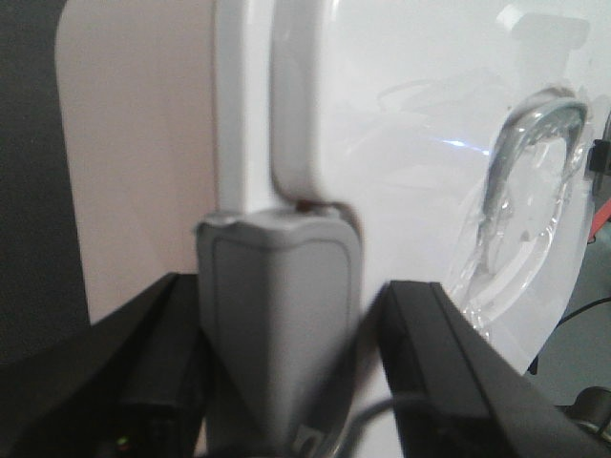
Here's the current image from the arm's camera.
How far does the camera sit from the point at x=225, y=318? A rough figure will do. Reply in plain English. Close to 4 in.
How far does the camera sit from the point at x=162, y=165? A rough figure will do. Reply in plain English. Close to 4 in.
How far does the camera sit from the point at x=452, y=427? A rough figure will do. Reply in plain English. Close to 3 in.
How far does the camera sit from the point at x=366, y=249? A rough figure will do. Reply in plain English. Close to 4 in.
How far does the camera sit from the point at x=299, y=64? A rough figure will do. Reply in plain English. Close to 3 in.
